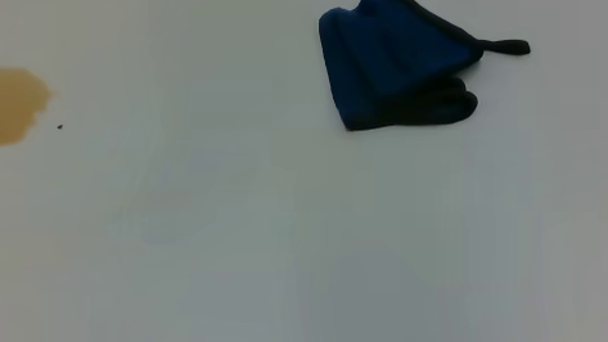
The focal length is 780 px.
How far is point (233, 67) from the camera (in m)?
0.624
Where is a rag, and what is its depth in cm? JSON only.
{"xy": [393, 57], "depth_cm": 60.8}
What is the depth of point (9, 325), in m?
0.510
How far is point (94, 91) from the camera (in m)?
0.616
